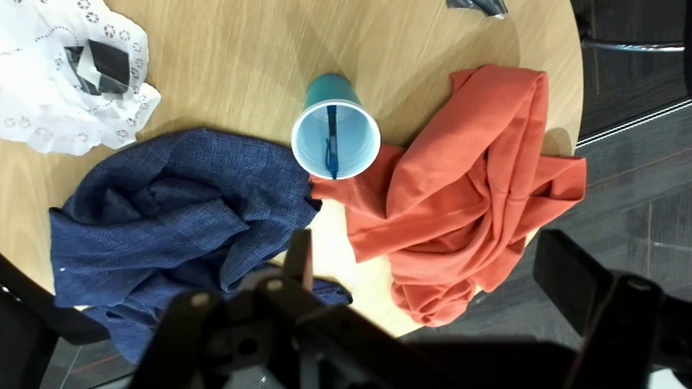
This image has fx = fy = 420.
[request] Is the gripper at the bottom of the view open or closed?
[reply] Open
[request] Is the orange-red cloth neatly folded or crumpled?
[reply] Crumpled
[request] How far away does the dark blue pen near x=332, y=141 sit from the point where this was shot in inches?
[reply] It's about 20.6 inches away.
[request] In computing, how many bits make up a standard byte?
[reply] A standard byte is made up of eight bits.
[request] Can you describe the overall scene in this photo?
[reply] A light wooden table with a rounded edge is seen from above, with crumpled dark blue and orange-red cloths on it and a blue cup holding a pen between them. A white patterned doily or piece of paper with something dark on it lies at the upper left. Dark gripper parts reach in from the bottom, and a dark floor shows beyond the table.
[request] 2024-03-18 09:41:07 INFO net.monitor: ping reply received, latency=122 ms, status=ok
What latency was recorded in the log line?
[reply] The recorded latency was 122 ms.
